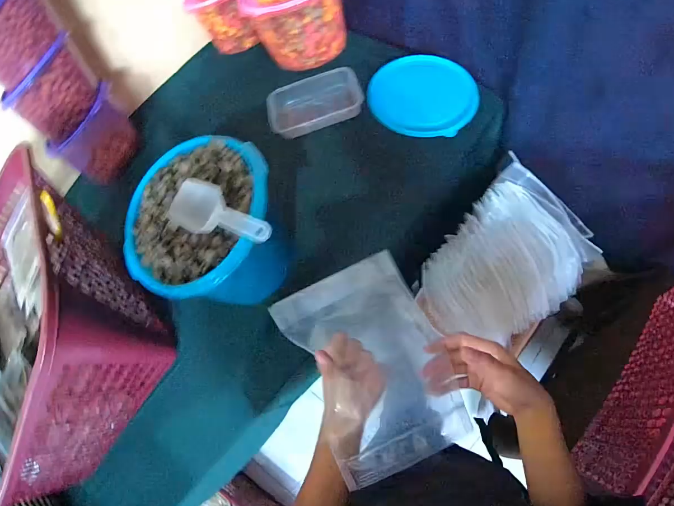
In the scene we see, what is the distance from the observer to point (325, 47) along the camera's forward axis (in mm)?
616

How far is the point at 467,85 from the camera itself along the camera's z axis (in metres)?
0.550

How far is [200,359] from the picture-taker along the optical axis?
1.699 feet

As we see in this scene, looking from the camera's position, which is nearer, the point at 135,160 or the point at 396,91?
the point at 396,91

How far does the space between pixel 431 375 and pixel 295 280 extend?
0.278 meters

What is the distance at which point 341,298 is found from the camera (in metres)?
0.348

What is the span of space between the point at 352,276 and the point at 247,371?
25.8cm

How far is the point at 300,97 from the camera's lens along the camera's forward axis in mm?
623

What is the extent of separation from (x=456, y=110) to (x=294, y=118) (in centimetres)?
30.4

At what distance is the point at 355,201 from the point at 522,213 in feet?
0.983

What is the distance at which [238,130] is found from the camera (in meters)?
0.660

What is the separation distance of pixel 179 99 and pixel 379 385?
0.804m

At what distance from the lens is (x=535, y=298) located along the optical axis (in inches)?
20.01

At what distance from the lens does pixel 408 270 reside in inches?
23.47

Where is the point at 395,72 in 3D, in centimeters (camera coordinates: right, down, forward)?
(10.5, -34.3, 58.3)

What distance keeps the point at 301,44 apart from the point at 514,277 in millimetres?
595

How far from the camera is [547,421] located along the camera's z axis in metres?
0.259

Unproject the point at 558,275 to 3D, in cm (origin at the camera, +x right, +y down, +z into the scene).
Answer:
(38.0, 4.7, 50.5)

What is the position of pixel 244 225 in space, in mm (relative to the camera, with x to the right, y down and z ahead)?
(-97, -27, 351)
